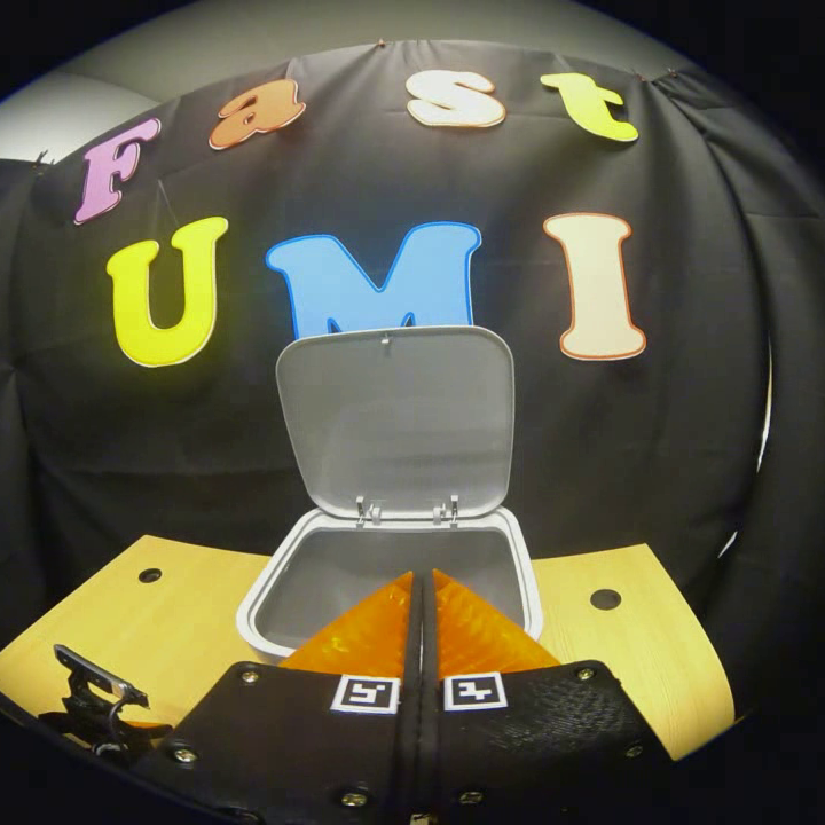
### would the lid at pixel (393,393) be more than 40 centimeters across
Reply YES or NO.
NO

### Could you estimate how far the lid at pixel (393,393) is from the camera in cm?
28.6 centimeters

